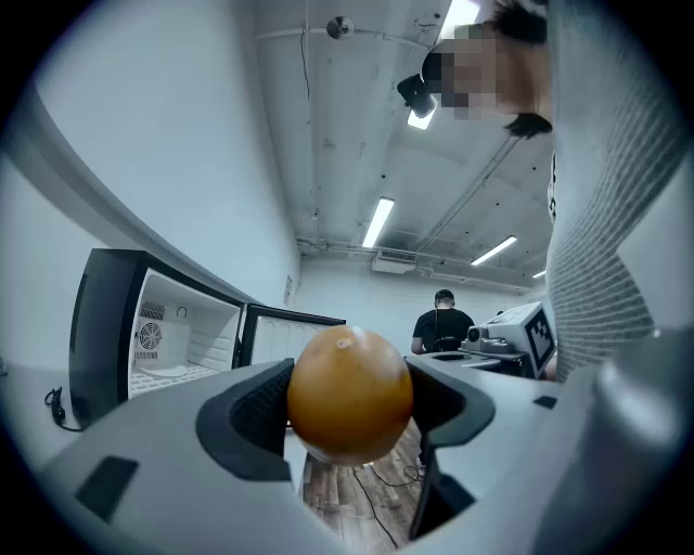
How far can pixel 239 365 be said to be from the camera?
1.492 feet

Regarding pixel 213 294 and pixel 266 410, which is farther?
pixel 213 294

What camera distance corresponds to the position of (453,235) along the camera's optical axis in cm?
316.4

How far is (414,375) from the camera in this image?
93 mm

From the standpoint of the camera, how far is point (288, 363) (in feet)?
0.316

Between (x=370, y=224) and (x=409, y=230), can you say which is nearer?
(x=370, y=224)

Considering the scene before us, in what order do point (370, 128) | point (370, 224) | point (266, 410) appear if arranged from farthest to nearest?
point (370, 224), point (370, 128), point (266, 410)

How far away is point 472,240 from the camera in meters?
3.168

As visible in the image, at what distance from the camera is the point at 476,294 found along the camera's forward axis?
12.503 ft

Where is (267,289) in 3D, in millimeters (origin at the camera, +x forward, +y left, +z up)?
(2217, 1157, -182)

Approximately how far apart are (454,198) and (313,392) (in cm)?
333.4

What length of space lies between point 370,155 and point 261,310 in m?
2.390

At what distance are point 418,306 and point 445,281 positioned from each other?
108.6 centimetres

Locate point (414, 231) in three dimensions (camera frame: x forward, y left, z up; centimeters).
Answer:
(327.1, -142.7, 98.0)

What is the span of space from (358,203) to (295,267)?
1916mm

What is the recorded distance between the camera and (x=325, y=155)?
1989 mm

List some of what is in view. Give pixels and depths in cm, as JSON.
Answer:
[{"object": "orange", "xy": [350, 396], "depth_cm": 7.0}]

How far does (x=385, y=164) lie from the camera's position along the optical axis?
6.783ft
